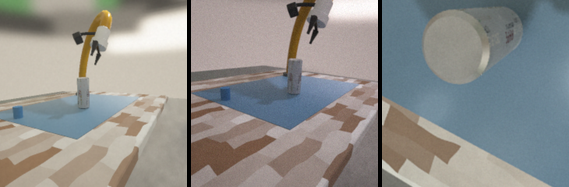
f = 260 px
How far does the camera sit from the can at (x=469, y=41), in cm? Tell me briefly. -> Roughly 18.0 cm from the viewpoint.
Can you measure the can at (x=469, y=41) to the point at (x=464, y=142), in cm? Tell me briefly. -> 22.1 cm
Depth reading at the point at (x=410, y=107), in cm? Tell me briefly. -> Around 38.6 cm.
